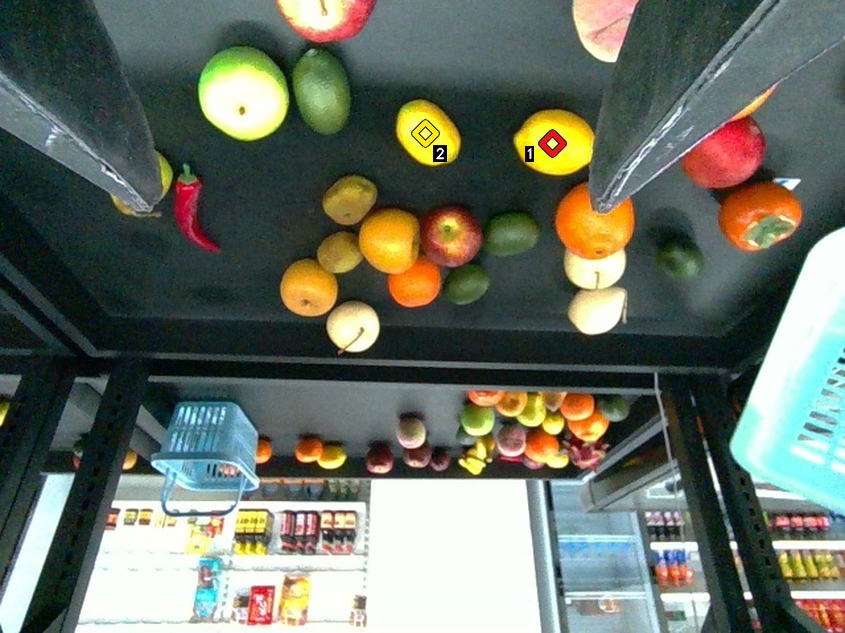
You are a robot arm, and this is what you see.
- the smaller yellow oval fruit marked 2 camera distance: 55.6 centimeters
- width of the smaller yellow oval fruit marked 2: 5.7 centimeters
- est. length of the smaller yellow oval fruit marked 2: 8.4 centimeters
